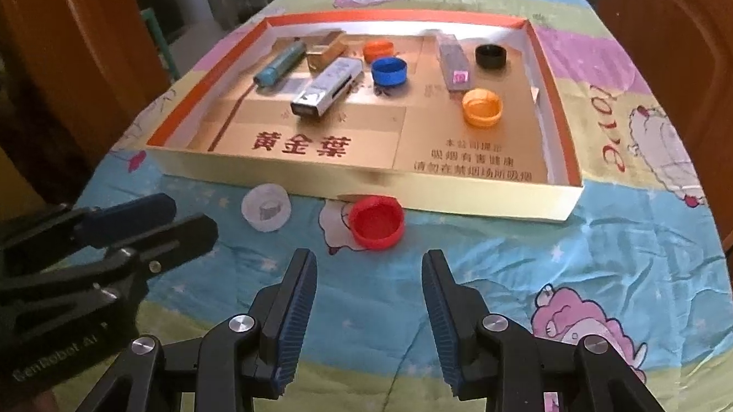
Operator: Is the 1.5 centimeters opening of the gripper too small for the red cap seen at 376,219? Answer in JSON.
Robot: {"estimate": true}
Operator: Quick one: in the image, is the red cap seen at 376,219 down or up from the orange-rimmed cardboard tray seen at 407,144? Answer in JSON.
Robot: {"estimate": "down"}
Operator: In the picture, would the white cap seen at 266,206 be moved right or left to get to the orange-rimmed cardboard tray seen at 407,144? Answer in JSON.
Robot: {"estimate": "right"}
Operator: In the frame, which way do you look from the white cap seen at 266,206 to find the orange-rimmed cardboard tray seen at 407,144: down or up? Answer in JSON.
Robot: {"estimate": "up"}
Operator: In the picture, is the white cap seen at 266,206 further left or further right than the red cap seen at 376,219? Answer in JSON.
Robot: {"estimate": "left"}
